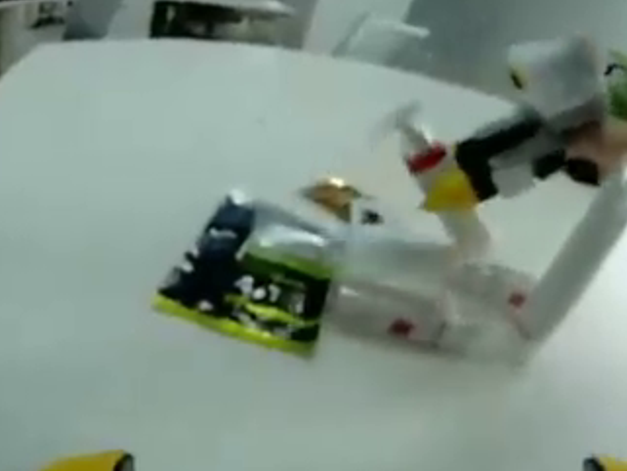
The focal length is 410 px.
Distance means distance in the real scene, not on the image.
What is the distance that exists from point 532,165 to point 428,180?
89mm

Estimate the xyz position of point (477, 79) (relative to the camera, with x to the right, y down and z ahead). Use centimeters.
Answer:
(124.8, -125.9, 293.5)

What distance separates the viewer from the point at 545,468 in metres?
0.219

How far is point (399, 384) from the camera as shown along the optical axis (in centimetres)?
26.1

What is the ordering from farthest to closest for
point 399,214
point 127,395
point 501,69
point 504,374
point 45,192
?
1. point 501,69
2. point 399,214
3. point 45,192
4. point 504,374
5. point 127,395

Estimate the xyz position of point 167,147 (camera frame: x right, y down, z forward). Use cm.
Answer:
(-17.1, -10.4, 45.8)

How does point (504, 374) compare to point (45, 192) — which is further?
point (45, 192)

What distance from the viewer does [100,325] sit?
0.245 metres

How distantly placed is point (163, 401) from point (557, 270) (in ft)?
0.884

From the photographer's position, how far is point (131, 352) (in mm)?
236

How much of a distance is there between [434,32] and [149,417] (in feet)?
12.324

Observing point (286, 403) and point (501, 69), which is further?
point (501, 69)

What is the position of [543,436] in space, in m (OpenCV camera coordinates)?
(0.165, 0.144, 0.241)

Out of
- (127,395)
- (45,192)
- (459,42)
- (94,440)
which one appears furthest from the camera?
(459,42)

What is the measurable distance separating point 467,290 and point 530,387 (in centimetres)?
10.9

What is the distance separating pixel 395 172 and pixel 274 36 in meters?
2.903

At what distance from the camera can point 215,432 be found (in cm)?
20.7

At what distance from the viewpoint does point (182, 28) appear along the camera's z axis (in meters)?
2.938

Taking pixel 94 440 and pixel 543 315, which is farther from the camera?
pixel 543 315

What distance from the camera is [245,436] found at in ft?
0.687

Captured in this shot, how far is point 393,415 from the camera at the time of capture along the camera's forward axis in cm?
24.0

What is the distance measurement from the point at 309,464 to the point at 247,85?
65.0cm

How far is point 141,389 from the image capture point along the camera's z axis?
217 mm
